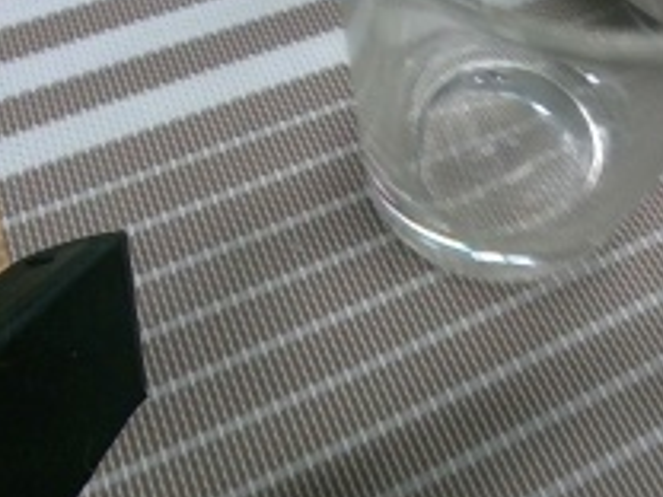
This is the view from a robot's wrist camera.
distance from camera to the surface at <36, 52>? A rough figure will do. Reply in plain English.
The estimated depth of the surface at <36, 52> from the camera is 7 inches.
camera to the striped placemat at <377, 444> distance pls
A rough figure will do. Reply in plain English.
Along the camera's viewing axis, the striped placemat at <377, 444> is 5 inches out.
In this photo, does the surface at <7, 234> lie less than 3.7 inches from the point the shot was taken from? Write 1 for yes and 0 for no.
0
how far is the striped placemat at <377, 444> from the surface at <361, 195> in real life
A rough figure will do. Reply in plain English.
The Euclidean distance from the surface at <361, 195> to the striped placemat at <377, 444> measures 2 inches.
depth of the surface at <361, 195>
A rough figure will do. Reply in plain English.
The range from the camera to the surface at <361, 195> is 6 inches.
